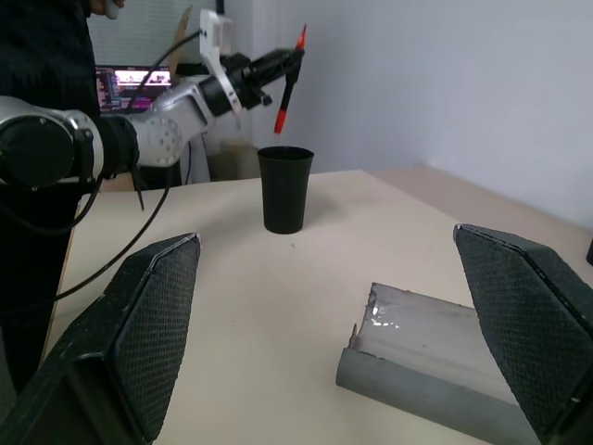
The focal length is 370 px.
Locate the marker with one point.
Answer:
(290, 83)

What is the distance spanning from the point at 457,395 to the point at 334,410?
0.303 feet

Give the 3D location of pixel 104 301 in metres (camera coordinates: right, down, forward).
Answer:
(-0.033, 0.014, 0.065)

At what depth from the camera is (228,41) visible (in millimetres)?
441

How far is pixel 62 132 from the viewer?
0.299 meters

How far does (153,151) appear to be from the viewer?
15.89 inches

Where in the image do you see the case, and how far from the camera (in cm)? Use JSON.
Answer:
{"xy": [436, 367], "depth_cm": 32.4}

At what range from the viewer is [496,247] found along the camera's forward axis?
3.22 inches

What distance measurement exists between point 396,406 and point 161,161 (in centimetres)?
34.2

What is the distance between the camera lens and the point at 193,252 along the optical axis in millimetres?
96

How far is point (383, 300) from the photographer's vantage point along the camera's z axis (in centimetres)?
37.9

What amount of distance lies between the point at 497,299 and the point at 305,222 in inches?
20.48

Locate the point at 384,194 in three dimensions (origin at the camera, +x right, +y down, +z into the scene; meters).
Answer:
(0.196, -0.059, 0.757)

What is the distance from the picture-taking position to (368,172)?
0.869 metres

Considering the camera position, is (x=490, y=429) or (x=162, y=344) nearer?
(x=162, y=344)

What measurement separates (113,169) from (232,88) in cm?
17.4

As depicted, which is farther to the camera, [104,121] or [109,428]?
[104,121]

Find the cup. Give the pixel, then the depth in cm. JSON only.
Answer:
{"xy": [283, 190], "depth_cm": 51.2}

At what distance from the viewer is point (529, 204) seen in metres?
0.670

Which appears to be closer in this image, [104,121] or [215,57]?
[104,121]
